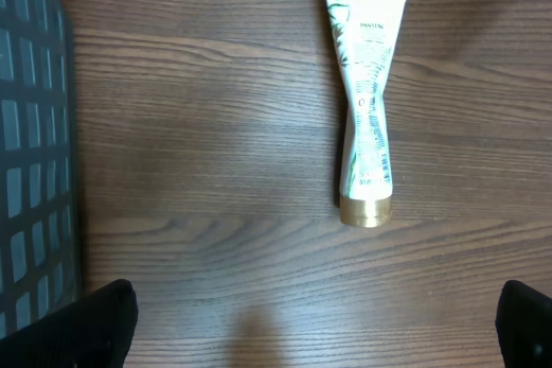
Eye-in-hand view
The sideways correction needed to align the end effector with the white Pantene tube located at (364, 7) is 4.5 centimetres right.
Ignoring sideways offset, the white Pantene tube located at (364, 7) is ahead of the fingertips along the gripper's pointing direction by 24.5 centimetres.
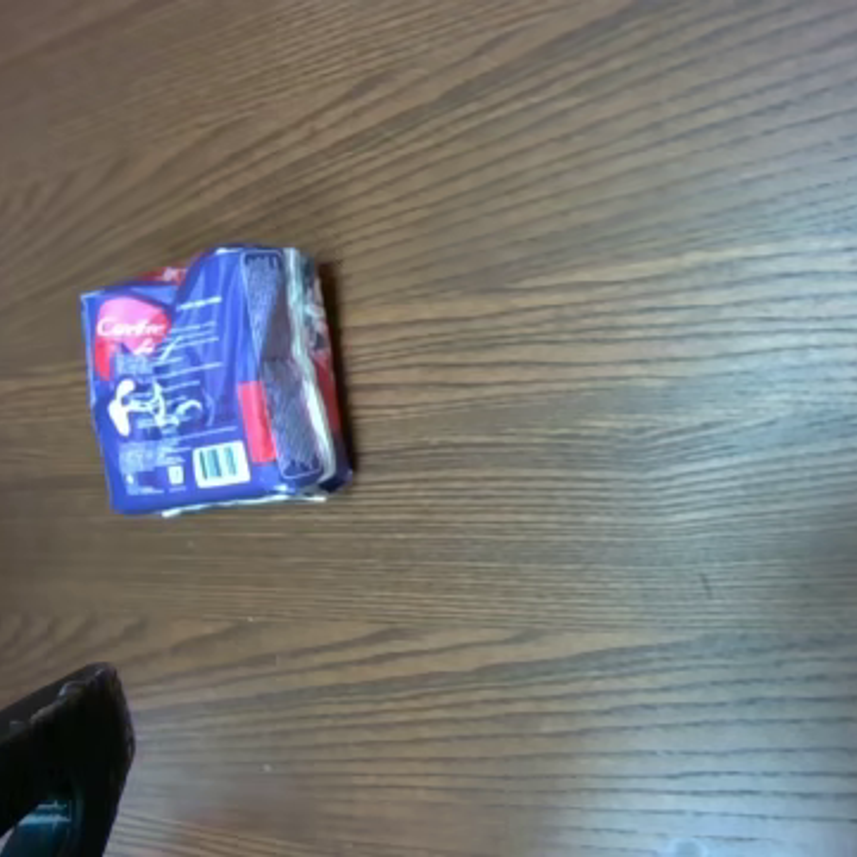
The sideways correction needed to align the end effector with the purple packet located at (210, 367) is 13.9 centimetres left.
Ignoring sideways offset, the purple packet located at (210, 367) is ahead of the fingertips along the gripper's pointing direction by 27.3 centimetres.
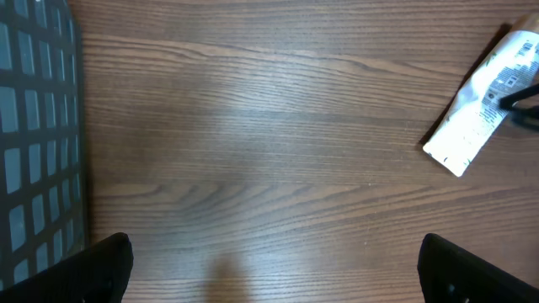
The sideways correction needed to align the end effector with the white Pantene tube located at (504, 74) is 29.8 centimetres right.
Ignoring sideways offset, the white Pantene tube located at (504, 74) is ahead of the fingertips along the gripper's pointing direction by 28.4 centimetres.
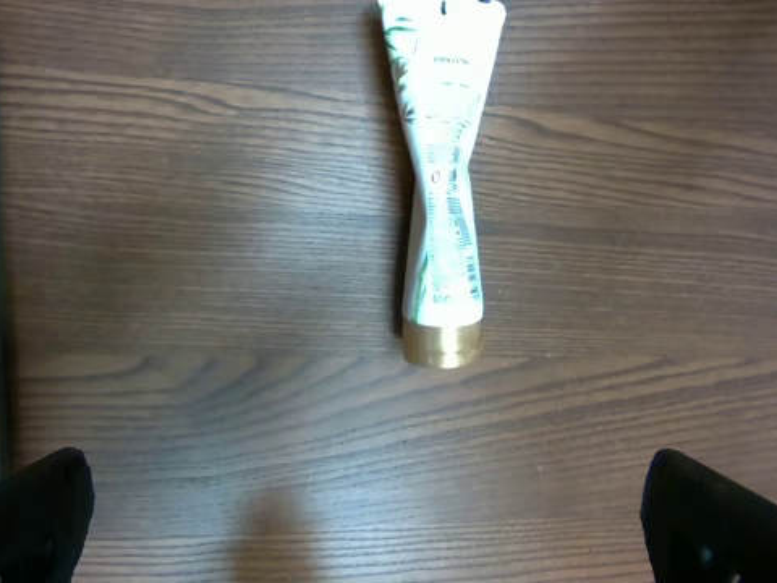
The sideways correction needed to align the end effector with the white Pantene tube located at (441, 33) is 4.5 centimetres right.
Ignoring sideways offset, the white Pantene tube located at (441, 33) is ahead of the fingertips along the gripper's pointing direction by 24.5 centimetres.
